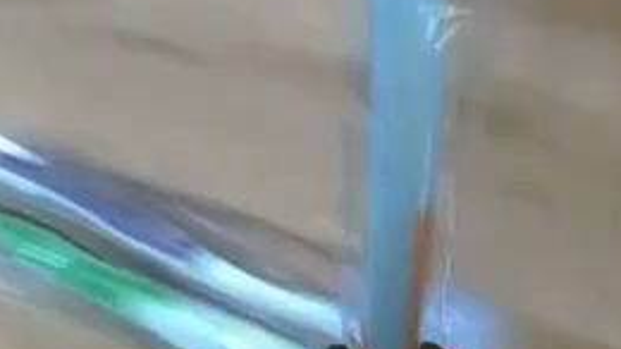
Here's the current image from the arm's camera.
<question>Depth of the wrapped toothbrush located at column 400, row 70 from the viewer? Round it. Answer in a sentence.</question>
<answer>Looking through the camera, the wrapped toothbrush located at column 400, row 70 is about 6 in away.</answer>
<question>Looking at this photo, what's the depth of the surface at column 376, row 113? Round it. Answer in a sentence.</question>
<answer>The depth of the surface at column 376, row 113 is 6 in.</answer>
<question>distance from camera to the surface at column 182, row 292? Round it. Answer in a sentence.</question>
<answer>The range from the camera to the surface at column 182, row 292 is 7 in.</answer>
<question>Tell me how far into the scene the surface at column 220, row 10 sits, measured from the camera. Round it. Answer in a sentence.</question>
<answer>The surface at column 220, row 10 is at a depth of 7 in.</answer>
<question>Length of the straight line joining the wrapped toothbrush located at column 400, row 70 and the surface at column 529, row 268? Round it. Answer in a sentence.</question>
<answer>The segment joining the wrapped toothbrush located at column 400, row 70 and the surface at column 529, row 268 has a length of 2 in.</answer>
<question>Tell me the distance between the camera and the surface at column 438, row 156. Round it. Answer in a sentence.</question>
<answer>From the viewpoint of this photo, the surface at column 438, row 156 is 6 in away.</answer>
